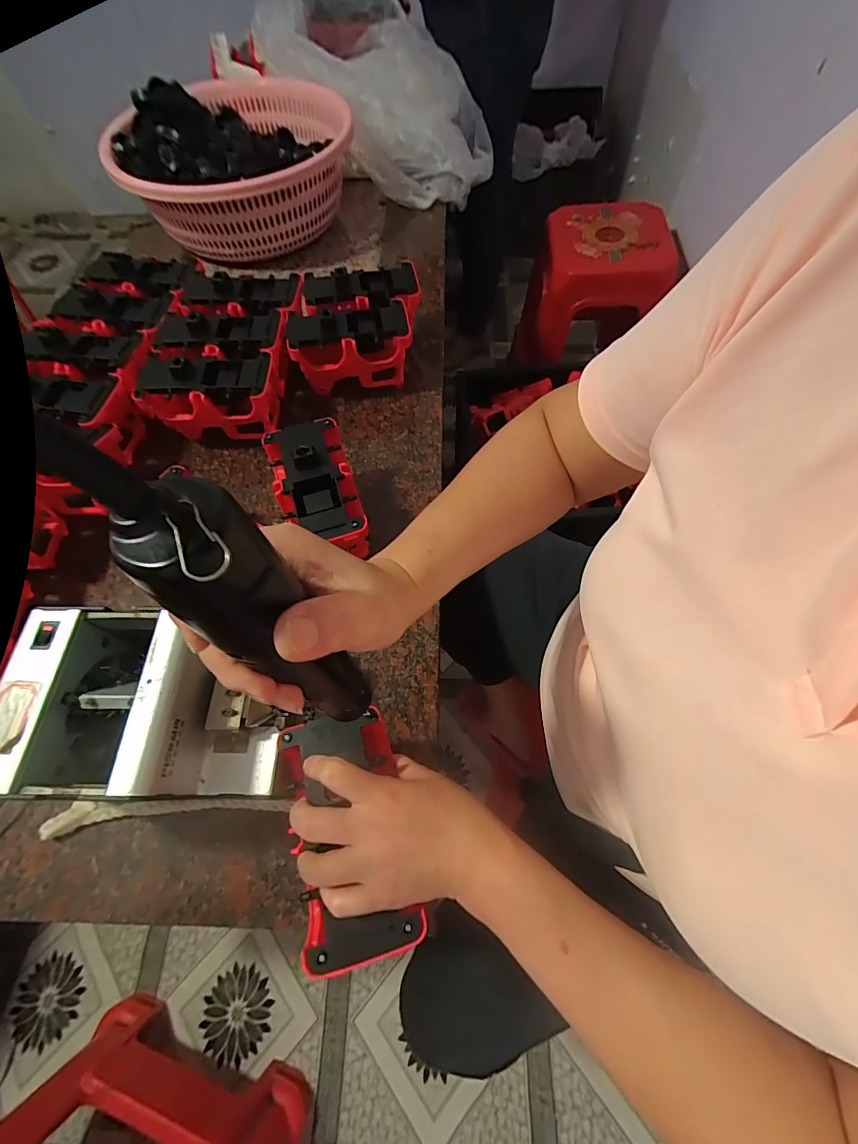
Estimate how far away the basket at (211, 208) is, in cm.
72.8
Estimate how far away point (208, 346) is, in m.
0.526
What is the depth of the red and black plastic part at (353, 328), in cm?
58.5
